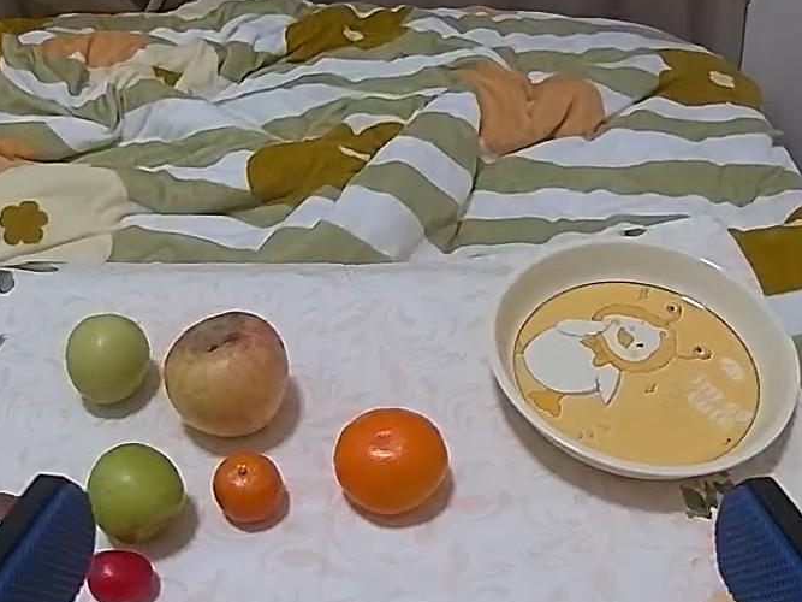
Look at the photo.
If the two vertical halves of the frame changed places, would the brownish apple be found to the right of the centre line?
yes
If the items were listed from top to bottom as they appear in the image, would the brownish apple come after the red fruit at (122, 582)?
no
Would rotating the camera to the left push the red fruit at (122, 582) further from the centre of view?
no
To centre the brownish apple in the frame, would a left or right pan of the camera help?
left
